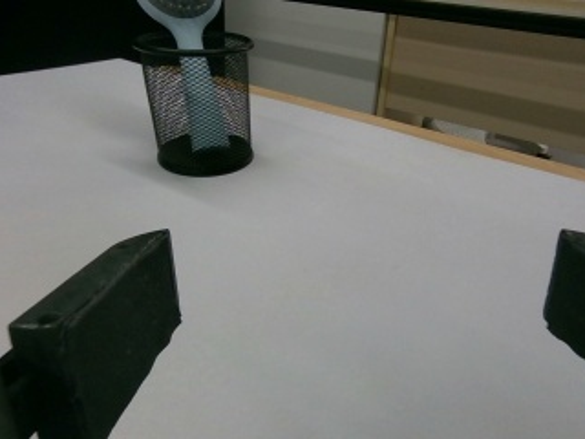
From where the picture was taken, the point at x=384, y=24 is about 1366 millimetres away.
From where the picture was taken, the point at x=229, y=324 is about 200 millimetres away.
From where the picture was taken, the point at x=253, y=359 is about 182 millimetres away.
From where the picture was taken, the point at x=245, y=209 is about 292 millimetres away.
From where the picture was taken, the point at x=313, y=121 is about 458 millimetres away.
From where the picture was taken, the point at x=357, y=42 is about 1451 millimetres away.
